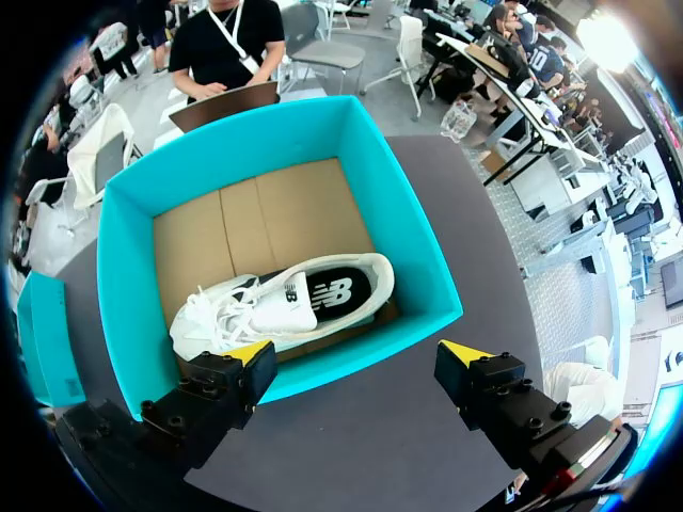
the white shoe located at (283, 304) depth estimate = 19.8 cm.
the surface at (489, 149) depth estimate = 170.4 cm.
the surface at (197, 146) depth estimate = 20.3 cm.
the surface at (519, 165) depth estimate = 140.5 cm.
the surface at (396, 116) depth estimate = 151.9 cm.
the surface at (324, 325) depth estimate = 22.0 cm.
